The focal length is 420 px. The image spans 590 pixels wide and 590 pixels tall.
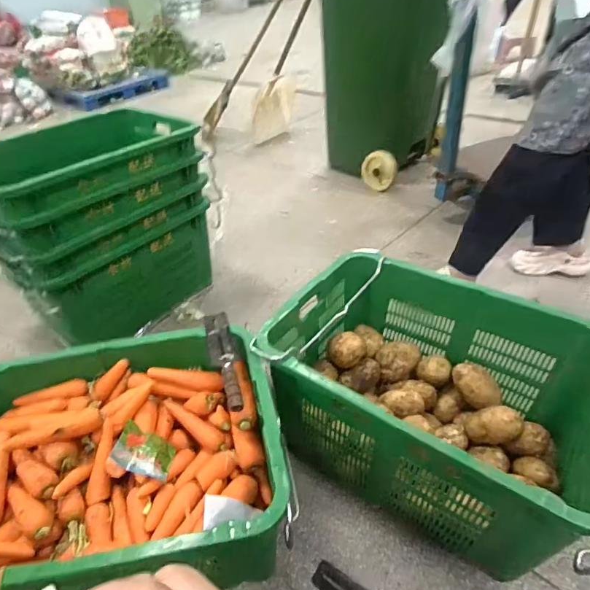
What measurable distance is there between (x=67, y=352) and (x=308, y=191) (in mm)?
1662

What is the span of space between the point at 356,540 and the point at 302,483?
17.7 cm

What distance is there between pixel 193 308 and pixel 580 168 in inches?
51.84

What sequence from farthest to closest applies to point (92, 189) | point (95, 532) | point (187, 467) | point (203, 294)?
point (203, 294) → point (92, 189) → point (187, 467) → point (95, 532)

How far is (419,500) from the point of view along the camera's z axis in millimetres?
864

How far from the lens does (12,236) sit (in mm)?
1010

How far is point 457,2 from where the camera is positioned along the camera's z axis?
154.4 cm

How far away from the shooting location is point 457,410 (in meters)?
1.150

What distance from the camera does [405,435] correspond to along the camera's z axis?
76.8 centimetres

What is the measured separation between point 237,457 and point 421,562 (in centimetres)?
46.2

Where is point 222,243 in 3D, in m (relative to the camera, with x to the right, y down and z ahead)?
(-0.353, -0.237, 1.984)

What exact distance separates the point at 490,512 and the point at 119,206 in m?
1.169

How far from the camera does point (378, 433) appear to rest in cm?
82.4

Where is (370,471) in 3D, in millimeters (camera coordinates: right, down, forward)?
(161, 391, 920)

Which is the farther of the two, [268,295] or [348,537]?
[268,295]

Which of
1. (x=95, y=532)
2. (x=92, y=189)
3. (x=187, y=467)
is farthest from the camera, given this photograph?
(x=92, y=189)

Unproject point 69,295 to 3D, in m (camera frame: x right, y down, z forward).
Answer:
(-0.689, 0.003, 1.218)

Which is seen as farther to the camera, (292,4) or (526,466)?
(292,4)

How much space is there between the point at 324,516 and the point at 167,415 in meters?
0.445

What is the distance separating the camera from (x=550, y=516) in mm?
658

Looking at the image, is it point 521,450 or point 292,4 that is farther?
point 292,4

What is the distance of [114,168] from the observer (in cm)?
117.6

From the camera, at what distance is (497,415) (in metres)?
0.997
